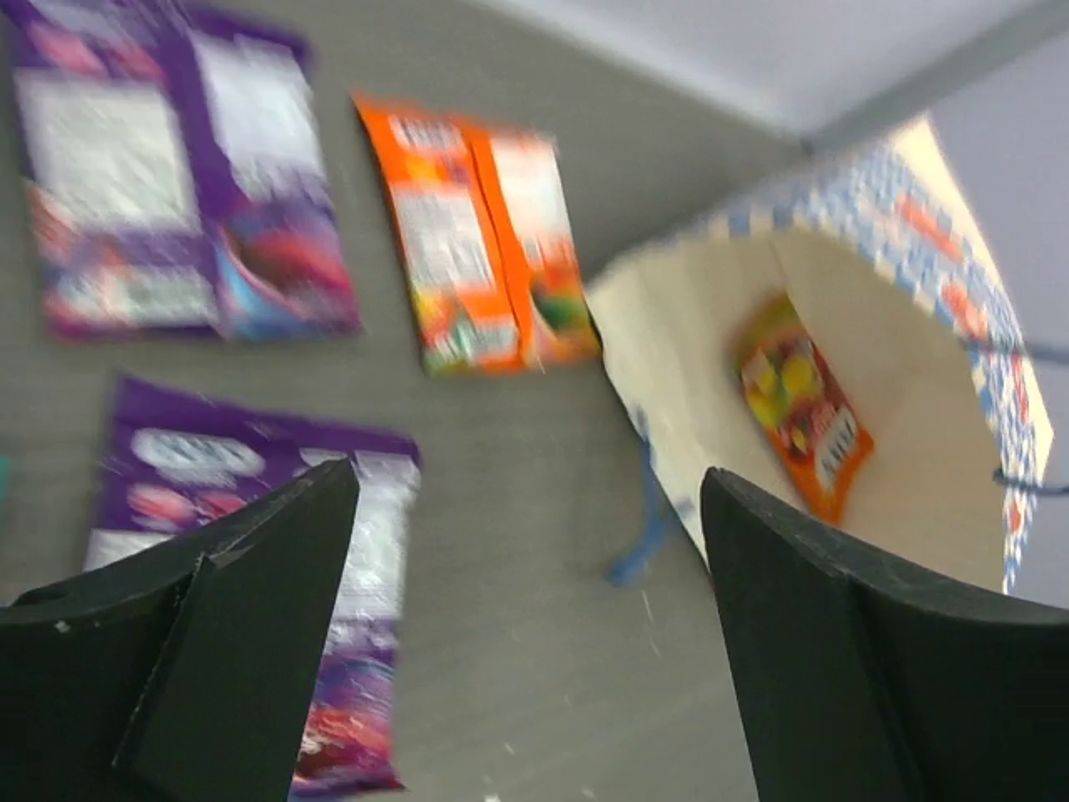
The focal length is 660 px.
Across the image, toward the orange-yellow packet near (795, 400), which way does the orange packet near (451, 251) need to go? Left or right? right
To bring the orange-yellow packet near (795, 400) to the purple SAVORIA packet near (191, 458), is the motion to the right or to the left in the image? left
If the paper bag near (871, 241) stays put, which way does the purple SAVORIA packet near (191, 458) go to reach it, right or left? right
